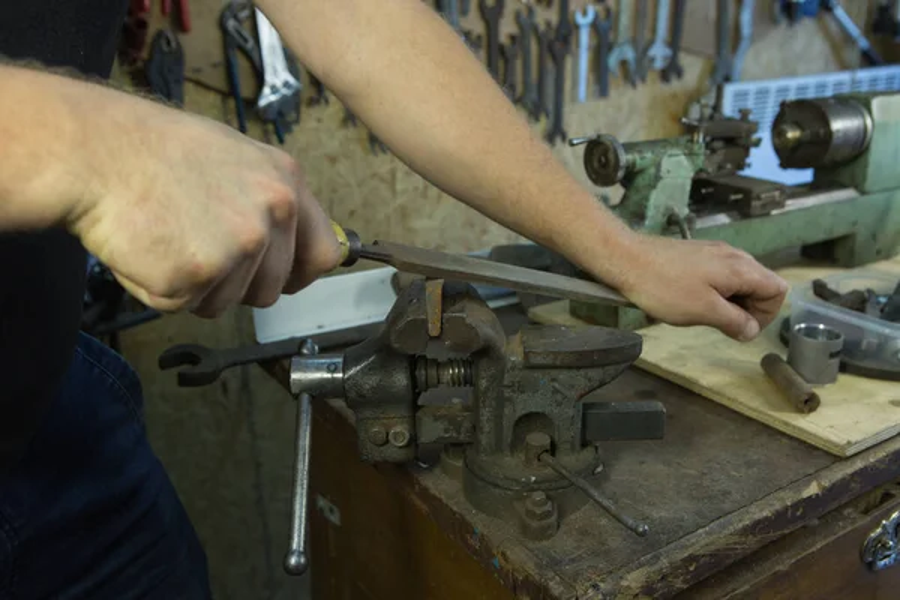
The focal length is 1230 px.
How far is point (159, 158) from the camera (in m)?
0.795
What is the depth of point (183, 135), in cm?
80.8
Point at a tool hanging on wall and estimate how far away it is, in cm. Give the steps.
Pixel: (527, 62)
Endpoints: (525, 9), (531, 117)
Apparent size = sqrt((531 - 525)^2 + (117 - 9)^2) = 108 px
Real size: about 14.8 cm
Distance = focal length * real size / apparent size = 1230 * 14.8 / 108 = 168.6 cm
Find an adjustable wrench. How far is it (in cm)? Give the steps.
Pixel: (275, 78)
Endpoints: (258, 9), (282, 143)
Apparent size = sqrt((282 - 258)^2 + (143 - 9)^2) = 136 px
Real size: about 16.7 cm
Distance = focal length * real size / apparent size = 1230 * 16.7 / 136 = 151.0 cm
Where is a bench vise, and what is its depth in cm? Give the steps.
Pixel: (480, 405)
Endpoints: (291, 381), (663, 429)
Apparent size = sqrt((663 - 291)^2 + (429 - 381)^2) = 375 px
Real size: about 30.7 cm
Distance = focal length * real size / apparent size = 1230 * 30.7 / 375 = 100.7 cm
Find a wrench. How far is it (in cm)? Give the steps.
Pixel: (221, 359)
Endpoints: (161, 368), (302, 347)
Apparent size = sqrt((302 - 161)^2 + (368 - 347)^2) = 143 px
Real size: about 14.3 cm
Distance = focal length * real size / apparent size = 1230 * 14.3 / 143 = 123.0 cm
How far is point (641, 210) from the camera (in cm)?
133.9
